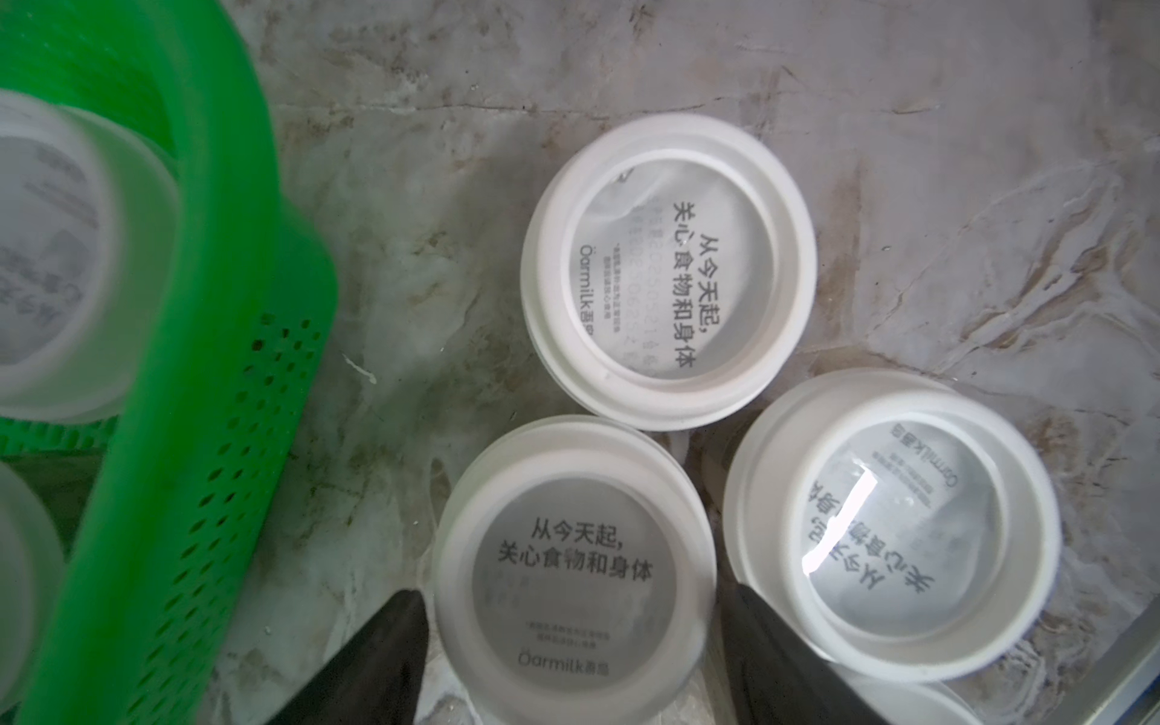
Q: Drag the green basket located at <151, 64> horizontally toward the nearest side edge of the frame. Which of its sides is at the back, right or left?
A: Right.
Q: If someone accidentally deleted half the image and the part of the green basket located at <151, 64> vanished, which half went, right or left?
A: Left.
